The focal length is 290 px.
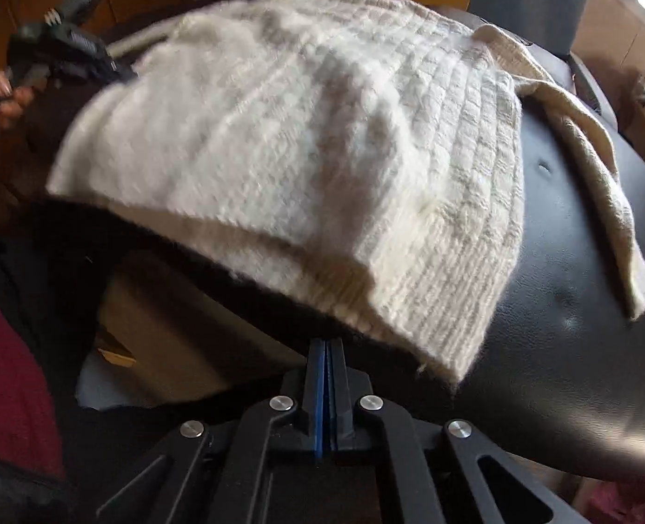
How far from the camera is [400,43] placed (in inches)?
10.22

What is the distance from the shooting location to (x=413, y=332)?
136mm

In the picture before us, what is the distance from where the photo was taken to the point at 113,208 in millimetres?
176

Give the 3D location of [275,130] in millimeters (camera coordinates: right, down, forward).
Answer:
(-34, -94, 188)

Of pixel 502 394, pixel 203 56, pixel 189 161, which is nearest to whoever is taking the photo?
pixel 502 394

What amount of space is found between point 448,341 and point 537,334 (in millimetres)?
86

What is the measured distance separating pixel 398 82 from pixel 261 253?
0.649 feet

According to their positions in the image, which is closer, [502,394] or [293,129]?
[502,394]

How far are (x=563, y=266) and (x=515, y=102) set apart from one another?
0.571ft

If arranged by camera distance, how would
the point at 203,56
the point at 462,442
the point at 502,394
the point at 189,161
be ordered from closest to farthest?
the point at 462,442 < the point at 502,394 < the point at 189,161 < the point at 203,56

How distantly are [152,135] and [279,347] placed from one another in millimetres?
195

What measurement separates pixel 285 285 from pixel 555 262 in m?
0.21

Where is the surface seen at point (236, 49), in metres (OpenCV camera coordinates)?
(-0.098, -0.240, 0.245)

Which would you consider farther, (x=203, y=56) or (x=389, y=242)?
(x=203, y=56)

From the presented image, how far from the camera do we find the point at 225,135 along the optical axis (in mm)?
184

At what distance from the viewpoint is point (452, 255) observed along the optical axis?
5.95 inches

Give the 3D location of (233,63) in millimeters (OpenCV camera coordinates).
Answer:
(-92, -204, 231)

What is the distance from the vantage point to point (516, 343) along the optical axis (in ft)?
0.49

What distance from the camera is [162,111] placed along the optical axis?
0.20m

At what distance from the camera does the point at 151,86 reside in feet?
0.72

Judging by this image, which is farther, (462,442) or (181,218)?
(181,218)

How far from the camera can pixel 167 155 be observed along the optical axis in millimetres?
181

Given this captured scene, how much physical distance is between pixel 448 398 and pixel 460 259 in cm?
8.0
